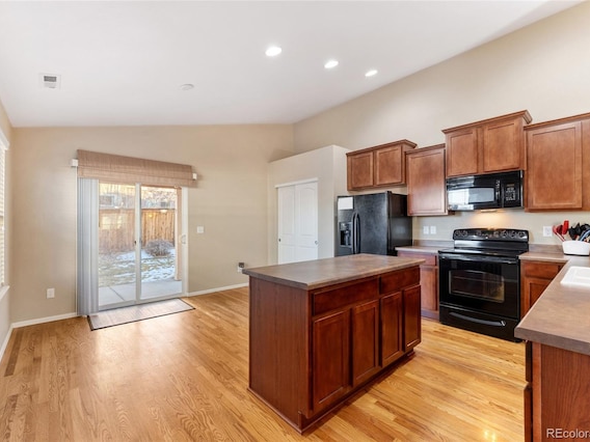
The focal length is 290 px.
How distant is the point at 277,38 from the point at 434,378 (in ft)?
10.8

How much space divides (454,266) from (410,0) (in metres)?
2.79

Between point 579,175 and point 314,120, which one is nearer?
point 579,175

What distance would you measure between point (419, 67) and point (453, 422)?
4269 mm

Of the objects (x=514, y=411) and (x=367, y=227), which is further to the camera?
(x=367, y=227)

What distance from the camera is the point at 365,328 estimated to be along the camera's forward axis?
7.02 ft

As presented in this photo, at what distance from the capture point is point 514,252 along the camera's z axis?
132 inches

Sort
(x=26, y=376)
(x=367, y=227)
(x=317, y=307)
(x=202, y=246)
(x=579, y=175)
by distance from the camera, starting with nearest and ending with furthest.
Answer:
(x=317, y=307)
(x=26, y=376)
(x=579, y=175)
(x=367, y=227)
(x=202, y=246)

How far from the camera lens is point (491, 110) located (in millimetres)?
3781

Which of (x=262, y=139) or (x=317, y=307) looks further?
(x=262, y=139)

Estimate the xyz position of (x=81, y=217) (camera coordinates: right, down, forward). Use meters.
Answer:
(-2.89, -0.05, 3.82)

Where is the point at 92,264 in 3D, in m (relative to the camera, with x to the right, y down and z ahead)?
(-2.77, 0.59, 3.88)

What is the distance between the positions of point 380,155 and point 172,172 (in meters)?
3.28

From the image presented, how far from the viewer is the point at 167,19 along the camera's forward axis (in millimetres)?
2138

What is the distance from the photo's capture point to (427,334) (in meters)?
3.35

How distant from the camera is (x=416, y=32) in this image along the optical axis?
10.8 ft

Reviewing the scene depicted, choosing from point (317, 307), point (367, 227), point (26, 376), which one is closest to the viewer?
point (317, 307)

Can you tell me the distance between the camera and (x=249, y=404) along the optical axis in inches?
80.7

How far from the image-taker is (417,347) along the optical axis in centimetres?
303

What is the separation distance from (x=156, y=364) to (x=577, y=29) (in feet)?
17.7

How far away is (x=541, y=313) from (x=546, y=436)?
0.39 m

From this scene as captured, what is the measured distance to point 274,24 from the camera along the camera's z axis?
2.56 meters

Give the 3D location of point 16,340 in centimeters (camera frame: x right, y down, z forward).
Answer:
(-304, 130, 304)
